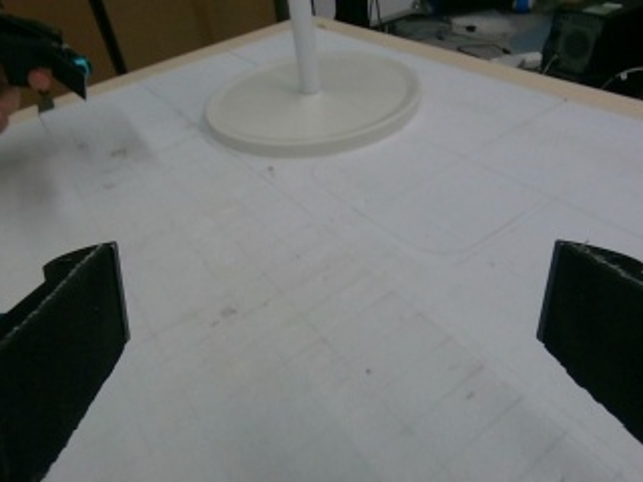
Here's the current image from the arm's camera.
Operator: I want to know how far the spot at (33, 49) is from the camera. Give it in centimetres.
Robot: 32.5 cm.
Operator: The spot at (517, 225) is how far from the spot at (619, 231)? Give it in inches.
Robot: 1.9 in.
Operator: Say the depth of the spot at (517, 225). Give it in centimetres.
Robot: 25.9 cm.
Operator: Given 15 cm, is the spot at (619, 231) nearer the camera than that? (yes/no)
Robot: No.
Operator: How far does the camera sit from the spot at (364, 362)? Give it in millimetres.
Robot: 199 mm.
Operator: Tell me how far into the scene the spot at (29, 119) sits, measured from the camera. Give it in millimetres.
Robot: 477 mm.
